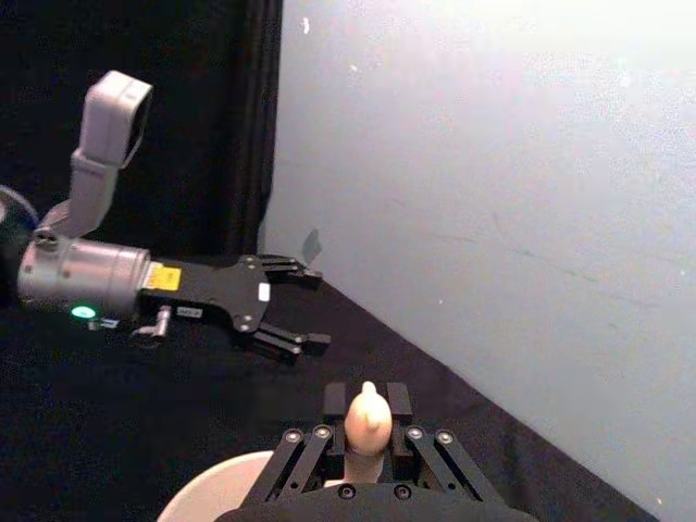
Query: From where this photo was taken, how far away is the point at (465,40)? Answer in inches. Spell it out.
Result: Twenty inches.
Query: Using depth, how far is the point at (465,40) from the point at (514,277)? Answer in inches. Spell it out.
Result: Eleven inches.
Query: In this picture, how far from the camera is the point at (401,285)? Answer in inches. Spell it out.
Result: Twenty-five inches.
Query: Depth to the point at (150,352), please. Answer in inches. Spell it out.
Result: Nineteen inches.
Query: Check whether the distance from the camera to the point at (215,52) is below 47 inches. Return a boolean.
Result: True
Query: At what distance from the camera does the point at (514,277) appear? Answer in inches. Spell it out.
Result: Nineteen inches.
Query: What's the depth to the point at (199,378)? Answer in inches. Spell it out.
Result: Eighteen inches.
